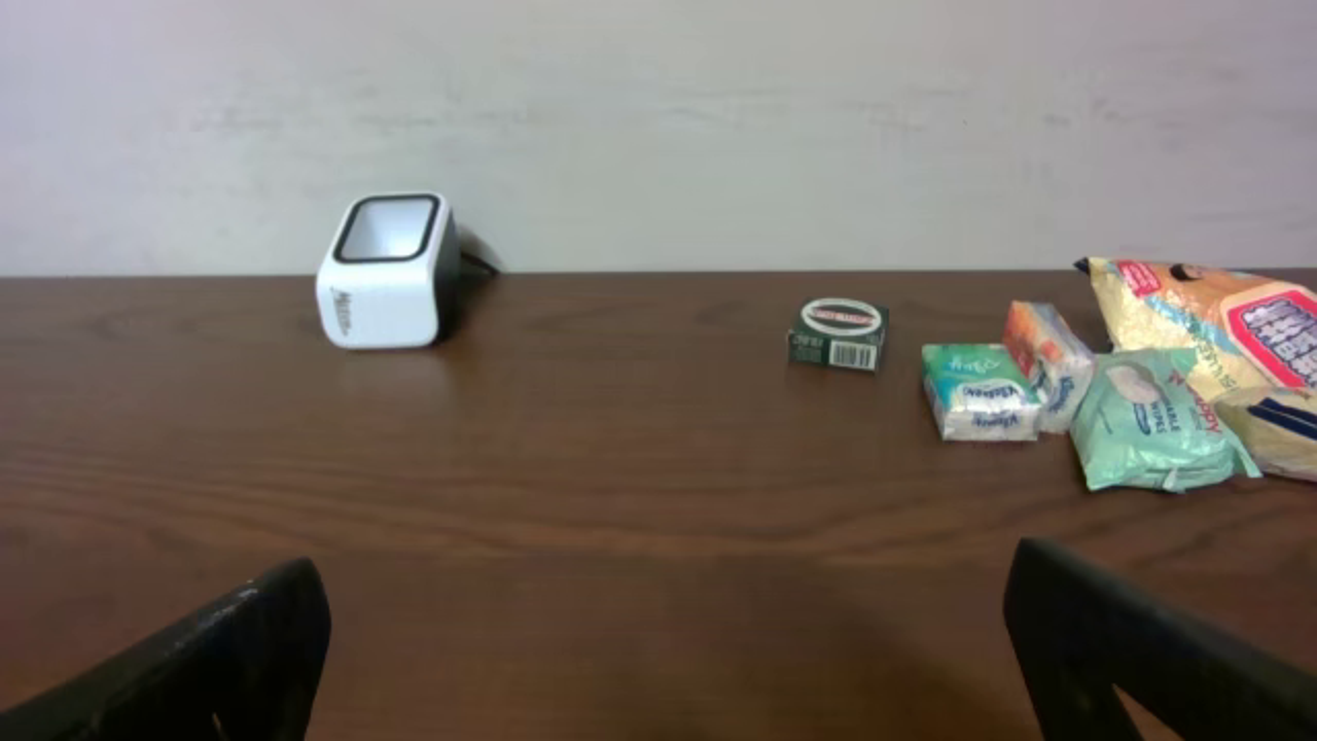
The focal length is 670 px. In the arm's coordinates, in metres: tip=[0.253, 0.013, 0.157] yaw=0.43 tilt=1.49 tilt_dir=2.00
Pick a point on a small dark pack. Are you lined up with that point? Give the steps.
Small dark pack: at (842, 332)
Spot straight below the gripper: below the picture
Error right in the picture ≈ 0.122 m
Error up in the picture ≈ 0.345 m
Picture right, in the arm's axes = (cos(yaw), sin(yaw)) = (cos(0.43), sin(0.43)) = (0.909, 0.417)
Picture up, in the arm's axes = (-sin(yaw), cos(yaw)) = (-0.417, 0.909)
Move = error right * picture right + error up * picture up = 0.122 * (0.909, 0.417) + 0.345 * (-0.417, 0.909) = (-0.033, 0.364) m
Target = tip + move = (0.253, 0.013) + (-0.033, 0.364) = (0.220, 0.377) m
Distance to move = sqrt((-0.033)^2 + 0.364^2) = 0.365 m
Lined up (within 0.02 m)? 0.365 >= 0.02, so no
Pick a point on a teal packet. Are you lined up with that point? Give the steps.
Teal packet: at (978, 387)
Spot straight below the gripper: below the picture
Error right in the picture ≈ 0.182 m
Error up in the picture ≈ 0.268 m
Picture right, in the arm's axes = (cos(yaw), sin(yaw)) = (cos(0.43), sin(0.43)) = (0.909, 0.417)
Picture up, in the arm's axes = (-sin(yaw), cos(yaw)) = (-0.417, 0.909)
Move = error right * picture right + error up * picture up = 0.182 * (0.909, 0.417) + 0.268 * (-0.417, 0.909) = (0.054, 0.320) m
Target = tip + move = (0.253, 0.013) + (0.054, 0.320) = (0.307, 0.333) m
Distance to move = sqrt(0.054^2 + 0.320^2) = 0.325 m
Lined up (within 0.02 m)? 0.325 >= 0.02, so no
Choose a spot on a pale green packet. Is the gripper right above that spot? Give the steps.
Pale green packet: at (1153, 420)
Spot straight below the gripper: below the picture
Error right in the picture ≈ 0.257 m
Error up in the picture ≈ 0.227 m
Picture right, in the arm's axes = (cos(yaw), sin(yaw)) = (cos(0.43), sin(0.43)) = (0.909, 0.417)
Picture up, in the arm's axes = (-sin(yaw), cos(yaw)) = (-0.417, 0.909)
Move = error right * picture right + error up * picture up = 0.257 * (0.909, 0.417) + 0.227 * (-0.417, 0.909) = (0.139, 0.314) m
Target = tip + move = (0.253, 0.013) + (0.139, 0.314) = (0.392, 0.327) m
Distance to move = sqrt(0.139^2 + 0.314^2) = 0.343 m
Lined up (within 0.02 m)? 0.343 >= 0.02, so no
